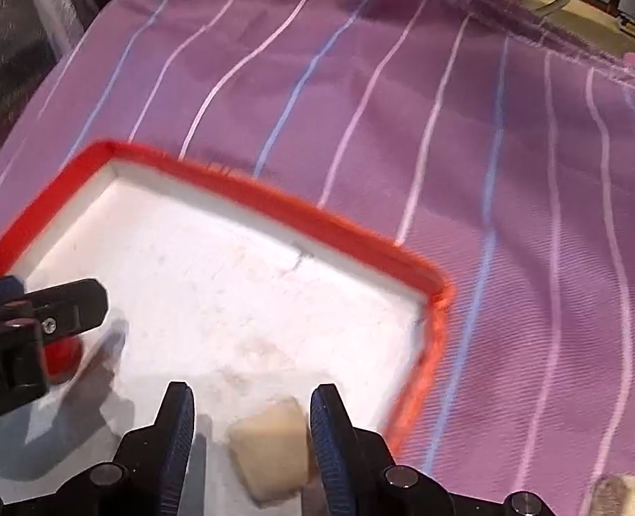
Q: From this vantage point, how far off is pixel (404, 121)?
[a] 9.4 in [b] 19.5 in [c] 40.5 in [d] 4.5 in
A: [a] 9.4 in
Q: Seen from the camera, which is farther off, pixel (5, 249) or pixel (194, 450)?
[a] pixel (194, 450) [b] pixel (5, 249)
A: [b] pixel (5, 249)
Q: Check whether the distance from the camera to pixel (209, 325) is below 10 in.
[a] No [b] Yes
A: [b] Yes
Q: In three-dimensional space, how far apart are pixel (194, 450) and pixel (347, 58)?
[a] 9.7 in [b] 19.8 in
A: [a] 9.7 in
